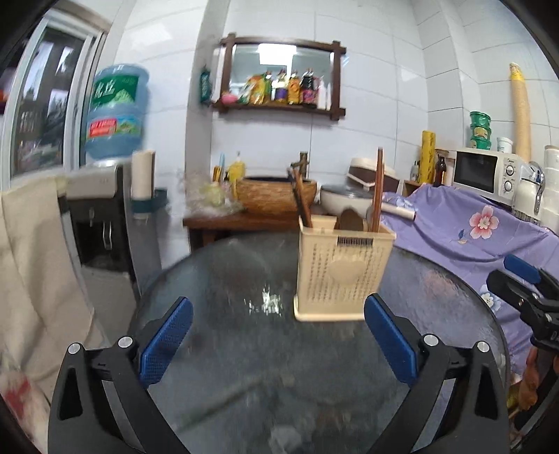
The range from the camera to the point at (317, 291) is 313 mm.
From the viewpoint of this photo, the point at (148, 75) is 580 mm away.
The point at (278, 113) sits 1111 mm from the camera.
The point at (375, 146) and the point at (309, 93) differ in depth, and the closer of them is the point at (309, 93).
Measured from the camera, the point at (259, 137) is 1156 mm away.
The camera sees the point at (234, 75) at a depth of 1011 mm.
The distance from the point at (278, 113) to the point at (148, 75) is 761 mm.
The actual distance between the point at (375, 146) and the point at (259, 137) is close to 731 mm.
